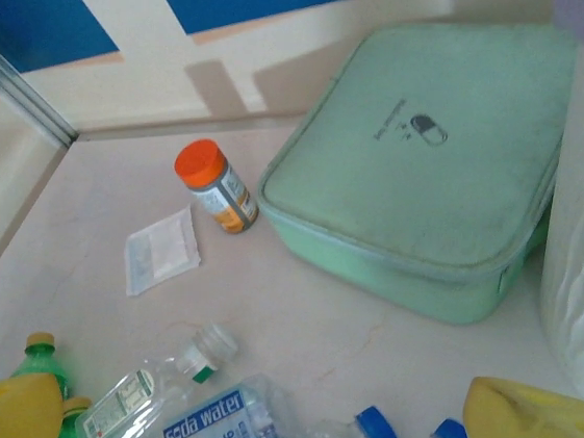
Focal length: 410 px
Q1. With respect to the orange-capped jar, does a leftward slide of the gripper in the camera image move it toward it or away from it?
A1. toward it

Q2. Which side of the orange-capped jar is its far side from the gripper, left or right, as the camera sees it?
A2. left

